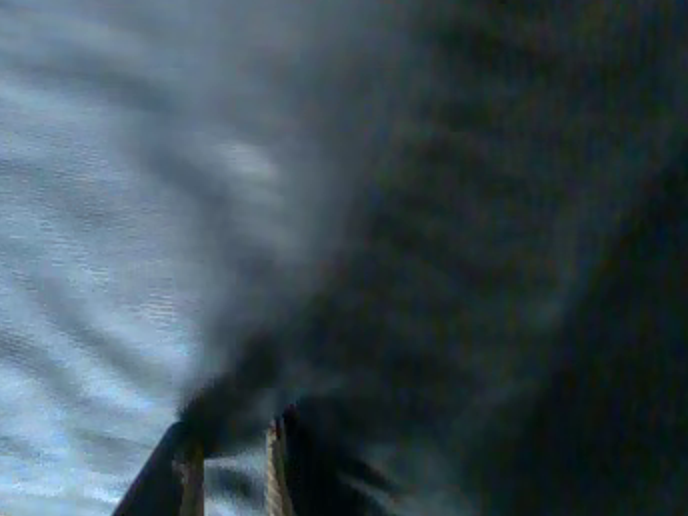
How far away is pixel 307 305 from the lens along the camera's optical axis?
10.5 cm

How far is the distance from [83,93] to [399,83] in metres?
0.051

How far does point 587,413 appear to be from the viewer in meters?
0.100

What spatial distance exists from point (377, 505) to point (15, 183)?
8.7 cm

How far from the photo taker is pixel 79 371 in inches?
4.97

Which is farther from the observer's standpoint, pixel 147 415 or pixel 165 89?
pixel 147 415

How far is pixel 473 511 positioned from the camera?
11.3 cm

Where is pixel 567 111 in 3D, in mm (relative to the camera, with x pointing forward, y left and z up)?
(83, -26, 18)

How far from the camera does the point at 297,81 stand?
91 millimetres

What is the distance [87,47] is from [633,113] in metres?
0.077

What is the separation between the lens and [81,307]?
119mm

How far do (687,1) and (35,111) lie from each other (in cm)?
9.3

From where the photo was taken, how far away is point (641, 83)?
0.080 meters

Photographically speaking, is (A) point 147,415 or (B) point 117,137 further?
(A) point 147,415

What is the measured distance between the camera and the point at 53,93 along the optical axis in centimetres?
10.1

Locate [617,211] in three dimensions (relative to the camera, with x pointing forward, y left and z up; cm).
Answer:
(8.7, -3.3, 0.6)

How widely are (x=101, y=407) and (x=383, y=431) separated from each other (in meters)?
0.059

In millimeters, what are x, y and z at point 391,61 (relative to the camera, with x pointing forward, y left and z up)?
(86, -6, 26)

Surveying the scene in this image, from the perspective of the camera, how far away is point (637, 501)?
10.4cm

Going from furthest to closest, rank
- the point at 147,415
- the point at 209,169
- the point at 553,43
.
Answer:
the point at 147,415
the point at 209,169
the point at 553,43

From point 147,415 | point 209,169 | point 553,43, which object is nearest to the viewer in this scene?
point 553,43
